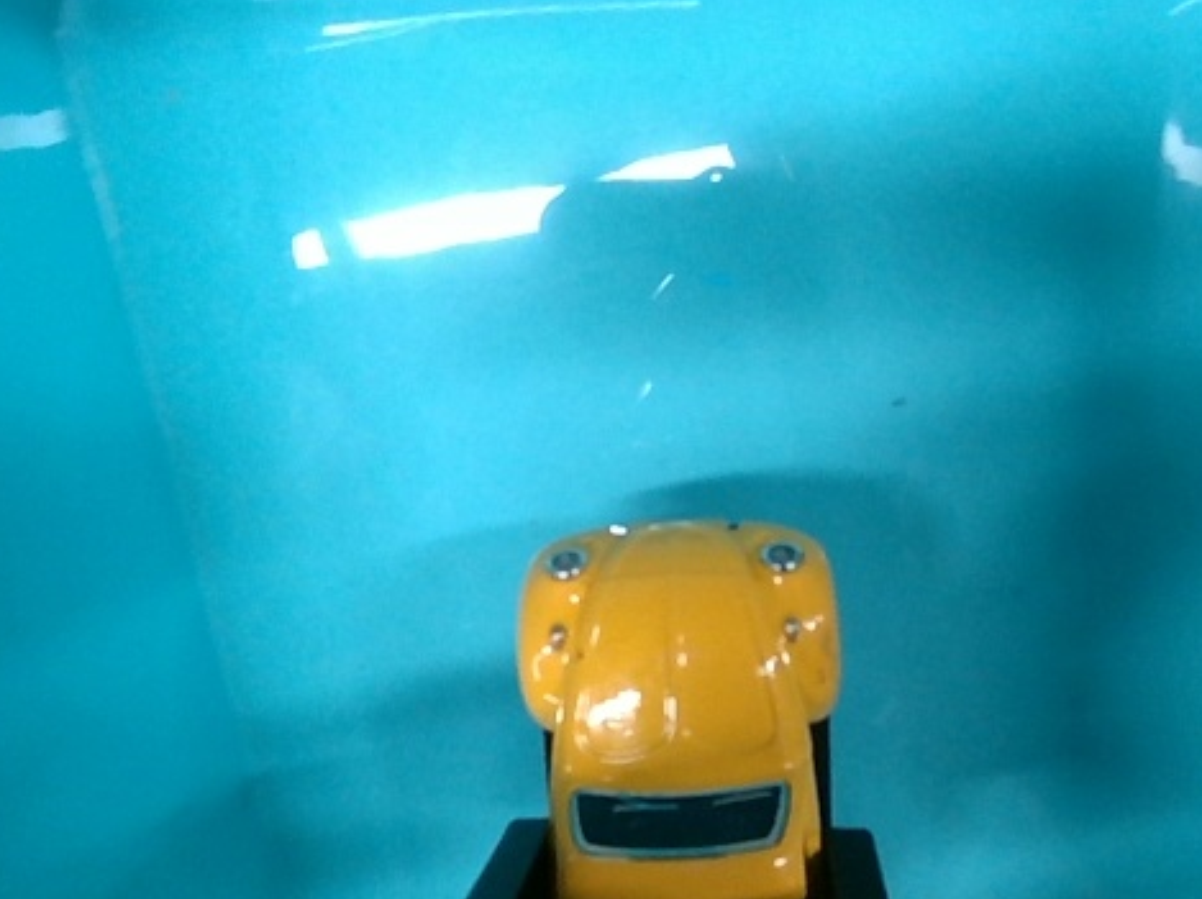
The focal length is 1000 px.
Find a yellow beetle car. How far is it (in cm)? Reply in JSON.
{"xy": [672, 813], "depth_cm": 13.4}
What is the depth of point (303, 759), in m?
0.20
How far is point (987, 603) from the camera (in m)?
0.20
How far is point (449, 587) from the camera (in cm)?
19.5
